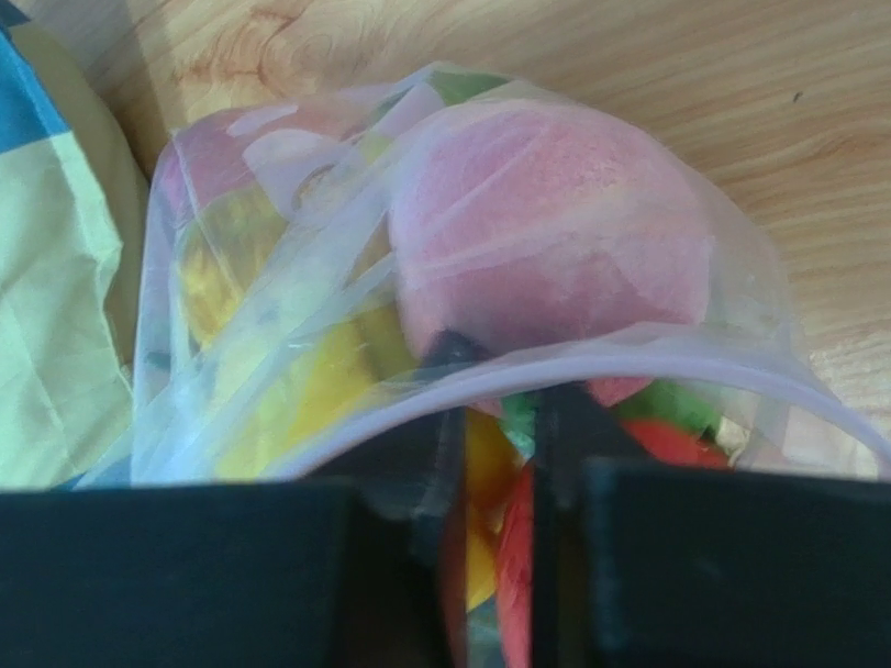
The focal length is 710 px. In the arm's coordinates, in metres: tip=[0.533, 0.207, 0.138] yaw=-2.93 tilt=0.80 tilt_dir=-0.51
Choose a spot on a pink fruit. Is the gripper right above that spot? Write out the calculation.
Pink fruit: pixel (547, 240)
Spot straight below the gripper: (714, 212)
Error right in the picture ~ 0.011 m (measured in the arm's xy plane; from this camera angle, the point appears left of the landing spot)
Error up in the picture ~ 0.027 m (measured in the arm's xy plane; from this camera angle, the point appears below the landing spot)
Picture right, in the arm's axes = (cos(yaw), sin(yaw)) = (cos(-2.93), sin(-2.93)) = (-0.978, -0.210)
Picture up, in the arm's axes = (-sin(yaw), cos(yaw)) = (0.210, -0.978)
Move = error right * picture right + error up * picture up = 0.011 * (-0.978, -0.210) + 0.027 * (0.210, -0.978) = (-0.005, -0.029) m
Goal = tip + move = (0.533, 0.207) + (-0.005, -0.029) = (0.528, 0.178) m
Length of the move = sqrt((-0.005)**2 + (-0.029)**2) = 0.029 m
Lined up (within 0.02 m)? 0.029 >= 0.02, so no
